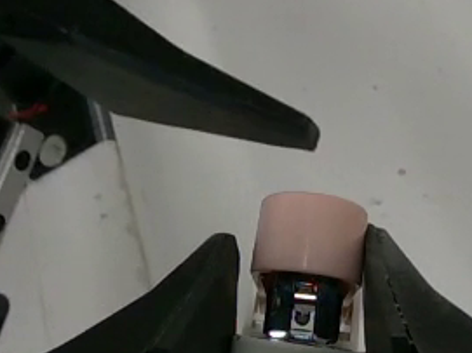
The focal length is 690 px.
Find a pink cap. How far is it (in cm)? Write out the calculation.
Position in the image: (309, 232)
Edge pixels: (258, 229), (363, 243)
Apparent span = sqrt((363 - 258)^2 + (243 - 229)^2) = 106 px
Real span ≈ 2.1 cm
Distance from the camera = focal length * real span / apparent span = 690 * 2.1 / 106 = 13.7 cm
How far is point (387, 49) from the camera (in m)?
0.511
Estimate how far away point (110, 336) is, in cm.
8.7
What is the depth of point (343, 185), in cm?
48.5
